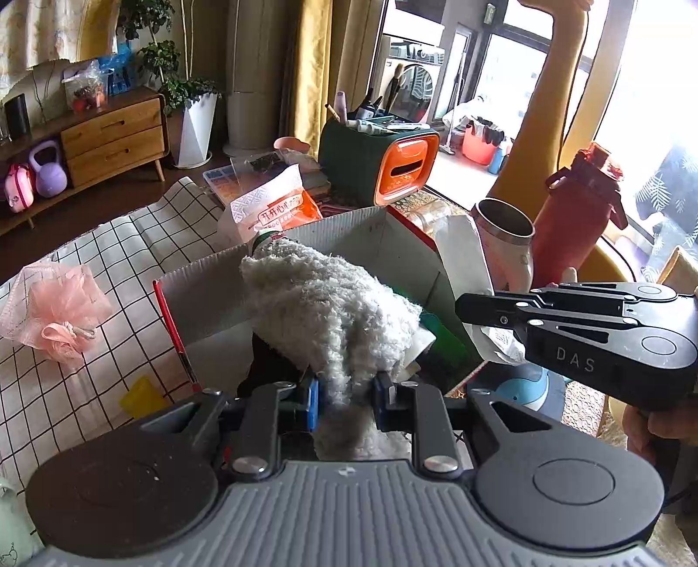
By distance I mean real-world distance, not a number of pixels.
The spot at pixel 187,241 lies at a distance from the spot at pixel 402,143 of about 37 centimeters.
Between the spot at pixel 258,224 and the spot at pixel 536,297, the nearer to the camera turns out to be the spot at pixel 536,297.
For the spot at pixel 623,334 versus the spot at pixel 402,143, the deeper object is the spot at pixel 402,143.
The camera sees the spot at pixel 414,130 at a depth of 51 centimeters.
